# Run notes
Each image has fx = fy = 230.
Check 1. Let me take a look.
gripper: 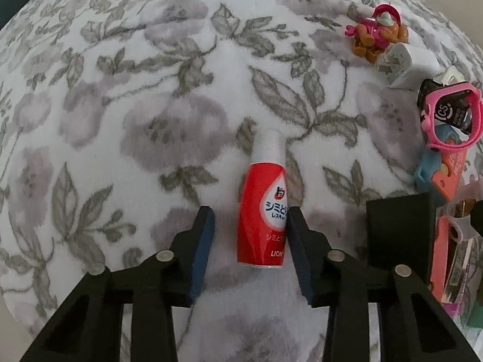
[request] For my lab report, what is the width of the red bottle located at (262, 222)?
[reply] Around 2.4 cm
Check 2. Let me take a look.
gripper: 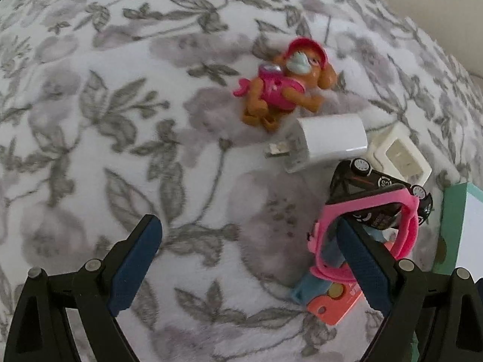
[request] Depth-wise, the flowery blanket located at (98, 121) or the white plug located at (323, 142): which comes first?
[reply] The white plug
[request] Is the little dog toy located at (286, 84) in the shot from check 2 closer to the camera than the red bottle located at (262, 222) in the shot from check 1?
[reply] Nope
